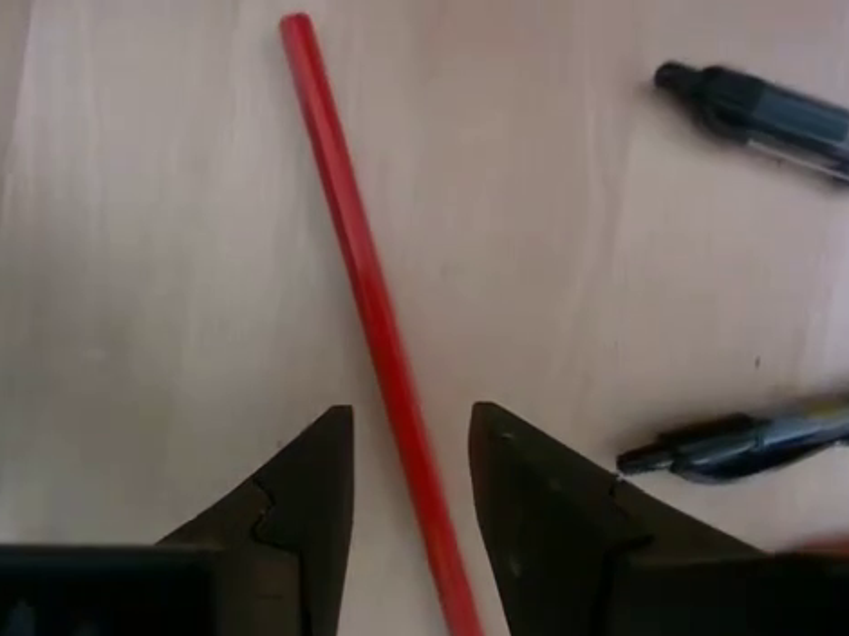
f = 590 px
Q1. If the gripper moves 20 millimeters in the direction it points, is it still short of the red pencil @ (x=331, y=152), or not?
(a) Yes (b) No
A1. a

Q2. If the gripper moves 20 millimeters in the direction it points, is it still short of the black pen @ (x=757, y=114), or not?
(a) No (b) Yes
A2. b

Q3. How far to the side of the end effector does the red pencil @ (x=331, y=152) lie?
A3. 14 millimeters left

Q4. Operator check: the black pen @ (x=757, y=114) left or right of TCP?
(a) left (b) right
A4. b

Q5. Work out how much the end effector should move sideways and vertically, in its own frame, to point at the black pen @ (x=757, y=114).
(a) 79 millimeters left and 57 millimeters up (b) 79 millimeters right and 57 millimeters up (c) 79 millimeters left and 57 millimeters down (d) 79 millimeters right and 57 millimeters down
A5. b

